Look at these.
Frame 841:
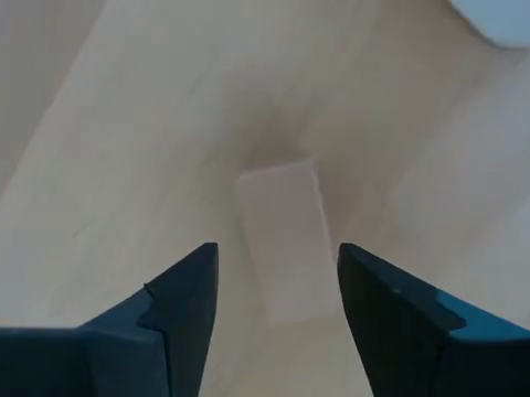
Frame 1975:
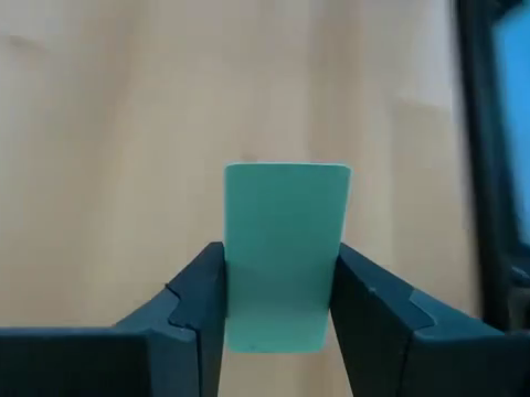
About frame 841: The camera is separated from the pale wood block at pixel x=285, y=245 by 15 centimeters.
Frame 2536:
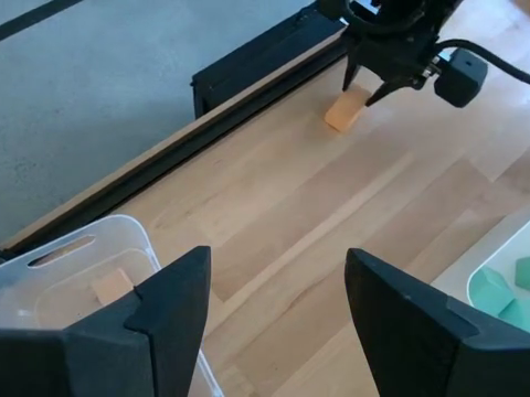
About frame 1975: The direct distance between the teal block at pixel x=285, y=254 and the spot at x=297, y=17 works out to 21 centimeters.
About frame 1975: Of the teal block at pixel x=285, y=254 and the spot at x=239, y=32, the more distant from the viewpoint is the spot at x=239, y=32.
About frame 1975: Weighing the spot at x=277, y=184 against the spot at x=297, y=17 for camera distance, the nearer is the spot at x=277, y=184.
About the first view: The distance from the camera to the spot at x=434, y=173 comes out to 16 centimeters.
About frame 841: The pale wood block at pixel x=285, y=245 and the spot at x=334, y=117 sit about 6 centimeters from each other.
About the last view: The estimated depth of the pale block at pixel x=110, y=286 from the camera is 33 centimeters.
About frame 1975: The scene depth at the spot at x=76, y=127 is 18 centimeters.
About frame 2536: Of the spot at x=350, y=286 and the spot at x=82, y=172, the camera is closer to the spot at x=350, y=286.
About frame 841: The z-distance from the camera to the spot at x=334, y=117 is 16 centimeters.
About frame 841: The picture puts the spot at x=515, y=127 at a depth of 16 centimeters.
